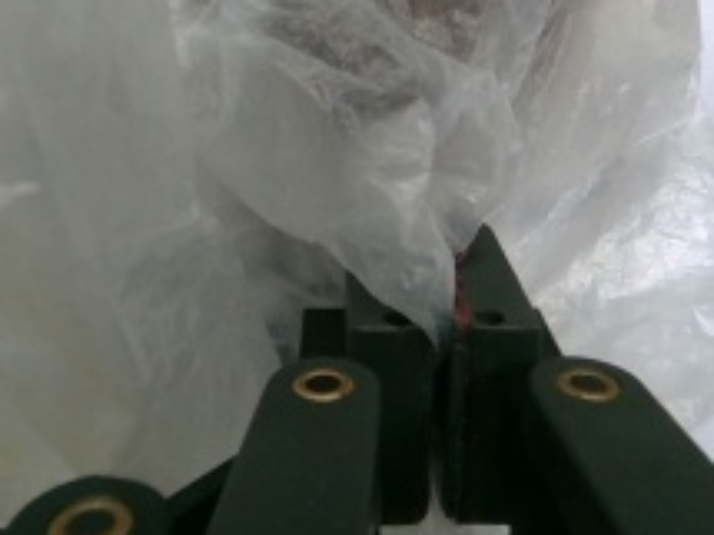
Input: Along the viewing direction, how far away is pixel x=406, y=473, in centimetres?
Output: About 8.2 cm.
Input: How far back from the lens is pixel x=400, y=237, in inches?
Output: About 3.5 in.
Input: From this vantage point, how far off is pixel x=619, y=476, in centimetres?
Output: About 6.1 cm.
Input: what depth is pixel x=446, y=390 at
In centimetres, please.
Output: About 8.6 cm.
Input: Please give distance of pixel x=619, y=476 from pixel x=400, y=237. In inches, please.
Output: About 1.5 in.
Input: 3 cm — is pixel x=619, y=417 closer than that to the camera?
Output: No.
